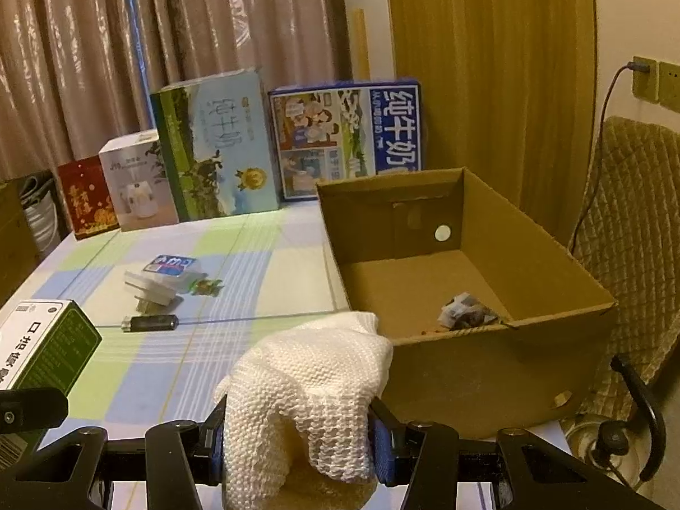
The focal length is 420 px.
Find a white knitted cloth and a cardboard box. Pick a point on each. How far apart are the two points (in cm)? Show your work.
White knitted cloth: pixel (300, 393), depth ≈ 11.0 cm
Cardboard box: pixel (343, 130), depth ≈ 72.2 cm
Gap in the image plane ≈ 35.1 cm
Depth gap = 72.2 - 11.0 = 61.2 cm
Distance = sqrt(gap in the image plane^2 + depth gap^2) = sqrt(35.1^2 + 61.2^2) = 70.6 cm
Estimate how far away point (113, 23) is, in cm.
126.9
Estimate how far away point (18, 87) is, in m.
1.387
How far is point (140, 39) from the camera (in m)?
1.303
